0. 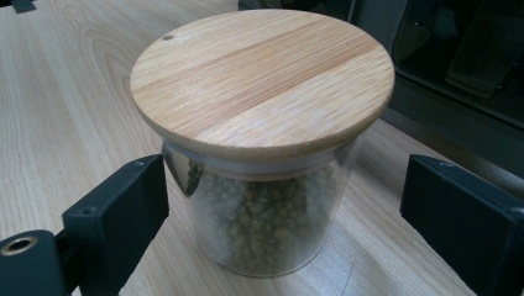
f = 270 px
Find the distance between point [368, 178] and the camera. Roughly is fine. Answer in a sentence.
The distance from the camera to point [368, 178] is 18 centimeters.
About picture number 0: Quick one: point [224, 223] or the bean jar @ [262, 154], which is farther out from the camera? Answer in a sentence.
For the bean jar @ [262, 154] versus point [224, 223], the deeper object is point [224, 223].
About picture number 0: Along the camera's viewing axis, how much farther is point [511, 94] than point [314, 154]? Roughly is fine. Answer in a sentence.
The additional distance from the camera to point [511, 94], beyond point [314, 154], is 5 centimeters.
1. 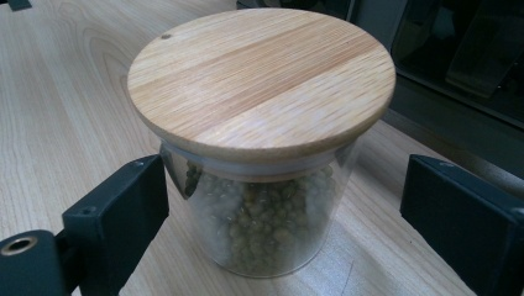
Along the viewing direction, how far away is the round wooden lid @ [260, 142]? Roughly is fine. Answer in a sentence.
The estimated depth of the round wooden lid @ [260, 142] from the camera is 6 centimeters.
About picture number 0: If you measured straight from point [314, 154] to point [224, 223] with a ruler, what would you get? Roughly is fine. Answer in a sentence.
The distance separating point [314, 154] and point [224, 223] is roughly 5 centimeters.
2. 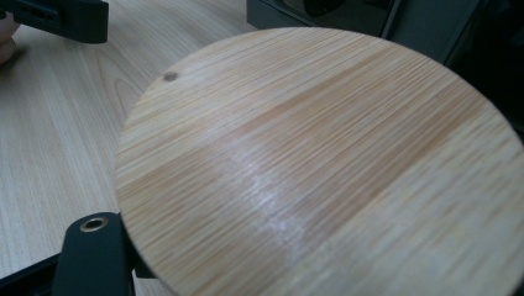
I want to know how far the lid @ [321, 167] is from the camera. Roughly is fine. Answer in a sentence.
The distance between the camera and the lid @ [321, 167] comes out to 5 centimeters.
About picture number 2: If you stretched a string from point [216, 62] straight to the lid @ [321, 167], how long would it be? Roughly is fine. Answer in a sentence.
The distance of point [216, 62] from the lid @ [321, 167] is about 4 centimeters.
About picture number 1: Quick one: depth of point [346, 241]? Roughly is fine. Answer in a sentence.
The distance between the lens and point [346, 241] is 15 centimeters.
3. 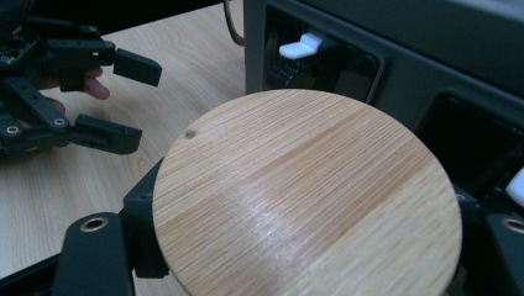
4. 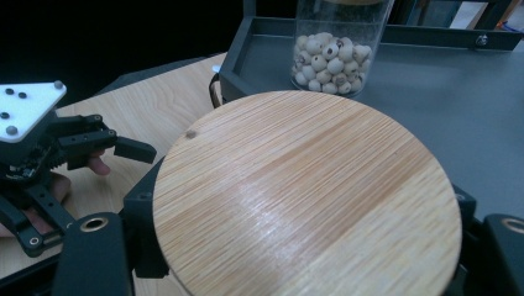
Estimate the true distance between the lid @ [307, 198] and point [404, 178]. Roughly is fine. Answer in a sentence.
As the crow flies, the lid @ [307, 198] to point [404, 178] is 3 centimeters.
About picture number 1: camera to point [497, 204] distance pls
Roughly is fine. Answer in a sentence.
The range from the camera to point [497, 204] is 6 centimeters.
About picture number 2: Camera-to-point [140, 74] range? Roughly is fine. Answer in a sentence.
The depth of point [140, 74] is 21 centimeters.
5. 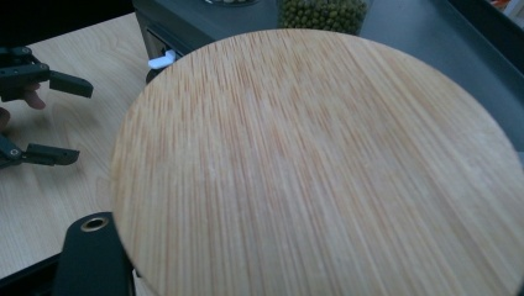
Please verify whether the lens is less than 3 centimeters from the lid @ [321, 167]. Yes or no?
no
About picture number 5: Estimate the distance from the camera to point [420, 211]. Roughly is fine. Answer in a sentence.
Looking through the camera, point [420, 211] is about 6 centimeters away.
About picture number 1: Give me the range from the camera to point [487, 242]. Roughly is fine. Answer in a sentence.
The depth of point [487, 242] is 6 centimeters.
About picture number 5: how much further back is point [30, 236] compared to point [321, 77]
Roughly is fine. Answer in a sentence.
The depth gap between point [321, 77] and the farther point [30, 236] is 19 centimeters.
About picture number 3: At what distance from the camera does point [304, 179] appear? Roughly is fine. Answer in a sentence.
The depth of point [304, 179] is 7 centimeters.
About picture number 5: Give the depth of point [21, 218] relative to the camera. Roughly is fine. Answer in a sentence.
The distance from the camera to point [21, 218] is 29 centimeters.
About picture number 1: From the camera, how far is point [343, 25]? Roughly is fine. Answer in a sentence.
Point [343, 25] is at a depth of 10 centimeters.
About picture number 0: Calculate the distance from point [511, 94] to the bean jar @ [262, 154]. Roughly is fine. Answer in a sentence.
The real-world distance between point [511, 94] and the bean jar @ [262, 154] is approximately 12 centimeters.
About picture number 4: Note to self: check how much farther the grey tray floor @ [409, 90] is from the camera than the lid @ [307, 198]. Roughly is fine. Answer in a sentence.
From the camera, the grey tray floor @ [409, 90] is more distant than the lid @ [307, 198] by 15 centimeters.
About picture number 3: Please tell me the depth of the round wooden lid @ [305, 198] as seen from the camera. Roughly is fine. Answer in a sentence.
The depth of the round wooden lid @ [305, 198] is 7 centimeters.
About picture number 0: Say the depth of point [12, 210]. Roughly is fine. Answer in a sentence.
From where the picture was taken, point [12, 210] is about 16 centimeters away.
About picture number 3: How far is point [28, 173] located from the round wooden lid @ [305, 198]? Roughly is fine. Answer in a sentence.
A straight line from point [28, 173] to the round wooden lid @ [305, 198] would be 29 centimeters long.
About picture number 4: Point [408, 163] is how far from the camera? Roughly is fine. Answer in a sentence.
Point [408, 163] sits 7 centimeters from the camera.
